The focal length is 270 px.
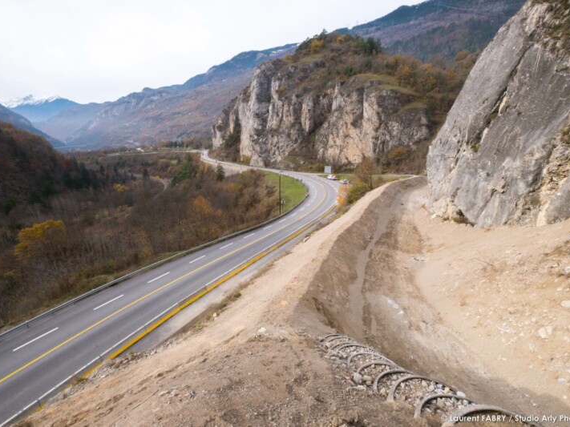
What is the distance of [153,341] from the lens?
12.8 meters

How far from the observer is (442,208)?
22.6m

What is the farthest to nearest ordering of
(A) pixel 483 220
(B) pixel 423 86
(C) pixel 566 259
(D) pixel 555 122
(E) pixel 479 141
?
(B) pixel 423 86, (E) pixel 479 141, (A) pixel 483 220, (D) pixel 555 122, (C) pixel 566 259

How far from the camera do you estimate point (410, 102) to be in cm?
6312

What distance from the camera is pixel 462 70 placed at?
71.3 m

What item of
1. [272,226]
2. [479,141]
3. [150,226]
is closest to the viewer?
[479,141]

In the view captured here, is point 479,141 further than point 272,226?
No

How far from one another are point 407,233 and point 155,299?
19.7 metres

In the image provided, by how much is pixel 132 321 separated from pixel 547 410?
54.6 feet

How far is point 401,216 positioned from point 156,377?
25.1 m

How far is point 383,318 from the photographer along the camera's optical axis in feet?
39.1

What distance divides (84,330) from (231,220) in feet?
108

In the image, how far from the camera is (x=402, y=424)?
4716 millimetres

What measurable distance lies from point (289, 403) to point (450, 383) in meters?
5.90

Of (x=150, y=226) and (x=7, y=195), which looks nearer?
(x=150, y=226)

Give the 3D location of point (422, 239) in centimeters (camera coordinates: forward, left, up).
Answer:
(2129, -1123, -209)

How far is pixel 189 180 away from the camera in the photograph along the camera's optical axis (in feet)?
258

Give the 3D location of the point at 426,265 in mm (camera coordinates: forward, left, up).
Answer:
(16427, -8976, -3283)

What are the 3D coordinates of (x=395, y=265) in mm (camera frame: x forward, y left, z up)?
(17235, -7308, -3423)

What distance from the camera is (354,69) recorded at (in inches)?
3079

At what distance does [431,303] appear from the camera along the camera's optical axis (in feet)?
41.9

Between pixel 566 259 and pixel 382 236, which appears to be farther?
pixel 382 236

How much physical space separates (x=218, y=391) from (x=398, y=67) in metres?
88.5
